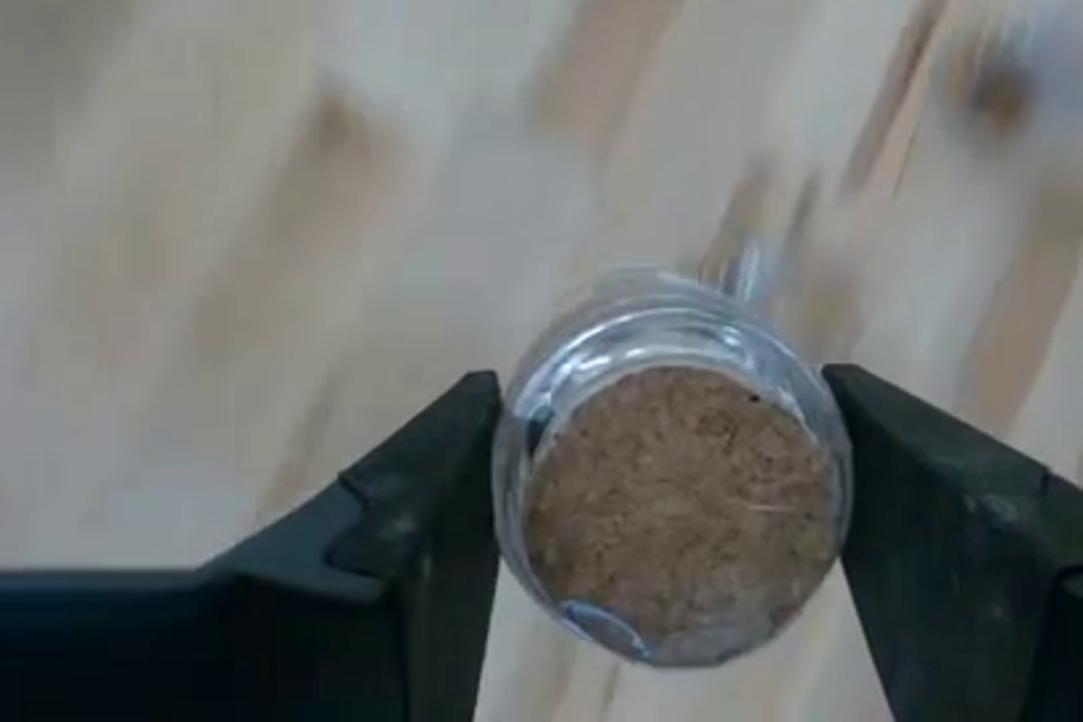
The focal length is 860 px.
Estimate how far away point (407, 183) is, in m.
0.260
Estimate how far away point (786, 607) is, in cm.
8.6
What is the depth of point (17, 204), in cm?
23.4
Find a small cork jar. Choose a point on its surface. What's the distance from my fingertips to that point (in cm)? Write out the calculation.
Where the fingertips would meet: pixel (656, 404), depth: about 11.0 cm
Small cork jar: pixel (673, 454), depth: about 8.4 cm
Ahead = object depth - fingertip depth = 8.4 - 11.0 = -2.6 cm
Right of the fingertips: about -0.1 cm
Down from the fingertips: about 0.1 cm
Straight-line distance = sqrt(ahead^2 + right^2 + down^2) = sqrt((-2.6)^2 + (-0.1)^2 + 0.1^2) = 2.6 cm
